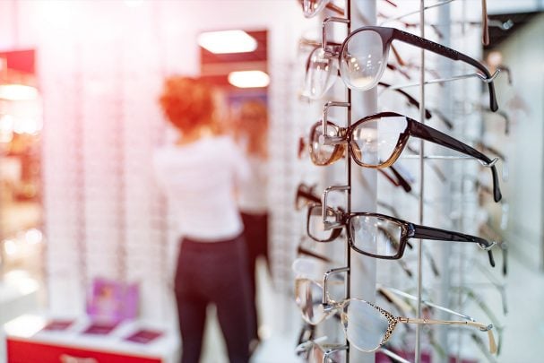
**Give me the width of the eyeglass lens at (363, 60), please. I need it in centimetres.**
4.3 centimetres

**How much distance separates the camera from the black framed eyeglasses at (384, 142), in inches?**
19.1 inches

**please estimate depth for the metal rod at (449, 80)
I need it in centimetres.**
51.6 centimetres

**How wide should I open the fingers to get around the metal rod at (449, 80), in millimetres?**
3 millimetres

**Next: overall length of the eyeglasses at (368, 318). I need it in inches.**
6.2 inches

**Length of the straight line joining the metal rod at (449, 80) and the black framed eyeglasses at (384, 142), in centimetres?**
8.3 centimetres

